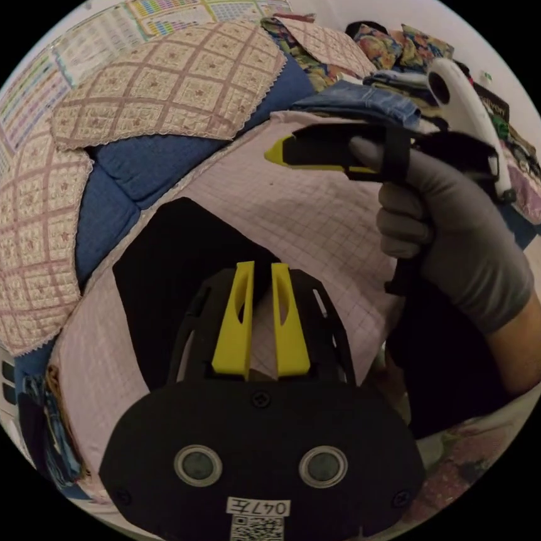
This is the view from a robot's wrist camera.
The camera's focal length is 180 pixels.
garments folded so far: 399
Prompt: What is the distance between the camera and the pink quilted cover located at (312,221)?
Response: Close to 37.2 centimeters.

Prompt: Looking at this photo, is the spot at (110,231) or the spot at (158,265) farther from where the picture was taken?
Response: The spot at (110,231) is more distant.

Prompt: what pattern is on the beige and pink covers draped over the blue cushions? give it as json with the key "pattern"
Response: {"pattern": "diamond grid"}

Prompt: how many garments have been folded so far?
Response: 399 garments have been folded so far.

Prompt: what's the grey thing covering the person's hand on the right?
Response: a grey glove

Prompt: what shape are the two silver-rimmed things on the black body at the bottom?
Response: they're round.

Prompt: From this vantage point, how far off is the spot located at (174,270)?
Response: 38.6 centimeters from the camera.

